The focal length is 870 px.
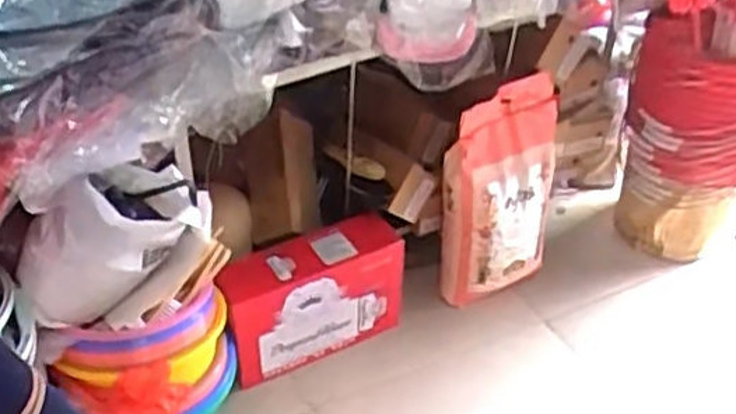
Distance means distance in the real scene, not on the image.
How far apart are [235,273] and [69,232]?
44.1cm

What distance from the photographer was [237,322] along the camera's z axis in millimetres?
1775

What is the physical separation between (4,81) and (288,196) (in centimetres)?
84.0

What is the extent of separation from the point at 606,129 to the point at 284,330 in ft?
3.56

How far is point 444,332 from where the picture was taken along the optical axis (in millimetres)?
2055

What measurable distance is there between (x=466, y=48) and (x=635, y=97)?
0.66 metres

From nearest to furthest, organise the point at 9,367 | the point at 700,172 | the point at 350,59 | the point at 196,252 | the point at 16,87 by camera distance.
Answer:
the point at 9,367 < the point at 16,87 < the point at 196,252 < the point at 350,59 < the point at 700,172

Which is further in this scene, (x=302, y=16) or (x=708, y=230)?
(x=708, y=230)

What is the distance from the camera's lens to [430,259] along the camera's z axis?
2.20 m

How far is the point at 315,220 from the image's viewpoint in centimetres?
205.5

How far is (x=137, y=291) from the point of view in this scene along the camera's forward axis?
148.8cm

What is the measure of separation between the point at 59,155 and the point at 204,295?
1.295 ft

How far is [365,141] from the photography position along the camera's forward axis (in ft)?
6.66

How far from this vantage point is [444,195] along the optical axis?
198.4cm

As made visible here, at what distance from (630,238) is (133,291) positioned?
1469mm

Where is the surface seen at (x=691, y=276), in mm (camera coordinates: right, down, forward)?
(847, 187, 2342)

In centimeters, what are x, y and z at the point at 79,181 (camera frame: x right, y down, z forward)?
(-45.6, -4.0, 135.6)

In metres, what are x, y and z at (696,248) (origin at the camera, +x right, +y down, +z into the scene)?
(0.867, 0.115, 2.378)

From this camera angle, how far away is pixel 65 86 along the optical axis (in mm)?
1285

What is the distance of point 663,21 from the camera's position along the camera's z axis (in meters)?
2.36

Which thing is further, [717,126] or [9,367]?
[717,126]

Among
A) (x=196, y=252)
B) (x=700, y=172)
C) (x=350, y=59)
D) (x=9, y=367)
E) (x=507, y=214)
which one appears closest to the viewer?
(x=9, y=367)

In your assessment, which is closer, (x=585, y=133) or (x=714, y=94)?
(x=714, y=94)
